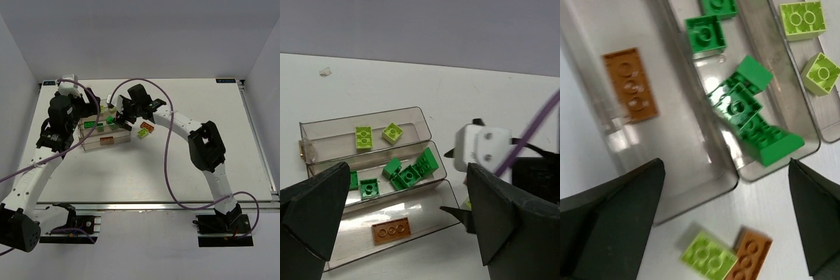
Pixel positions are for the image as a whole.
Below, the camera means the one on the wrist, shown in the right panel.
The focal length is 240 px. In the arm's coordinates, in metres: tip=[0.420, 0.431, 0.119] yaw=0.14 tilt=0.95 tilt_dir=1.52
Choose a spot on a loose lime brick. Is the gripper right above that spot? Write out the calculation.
Loose lime brick: pixel (704, 254)
Spot straight below the gripper: (705, 158)
Offset right in the picture ≈ -0.003 m
Offset up in the picture ≈ -0.091 m
Picture right, in the arm's axes = (cos(yaw), sin(yaw)) = (cos(0.14), sin(0.14)) = (0.990, 0.140)
Picture up, in the arm's axes = (-sin(yaw), cos(yaw)) = (-0.140, 0.990)
Move = offset right × picture right + offset up × picture up = -0.003 × (0.990, 0.140) + (-0.091) × (-0.140, 0.990) = (0.010, -0.091) m
Target = tip + move = (0.420, 0.431) + (0.010, -0.091) = (0.430, 0.340) m
Length of the move = √(0.010² + (-0.091)²) = 0.092 m
Lined up (within 0.02 m)? 0.092 ≥ 0.02, so no
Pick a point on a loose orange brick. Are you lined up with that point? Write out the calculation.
Loose orange brick: pixel (750, 253)
Spot straight below the gripper: (705, 158)
Offset right in the picture ≈ 0.047 m
Offset up in the picture ≈ -0.098 m
Picture right, in the arm's axes = (cos(yaw), sin(yaw)) = (cos(0.14), sin(0.14)) = (0.990, 0.140)
Picture up, in the arm's axes = (-sin(yaw), cos(yaw)) = (-0.140, 0.990)
Move = offset right × picture right + offset up × picture up = 0.047 × (0.990, 0.140) + (-0.098) × (-0.140, 0.990) = (0.060, -0.090) m
Target = tip + move = (0.420, 0.431) + (0.060, -0.090) = (0.480, 0.341) m
Length of the move = √(0.060² + (-0.090)²) = 0.108 m
Lined up (within 0.02 m)? 0.108 ≥ 0.02, so no
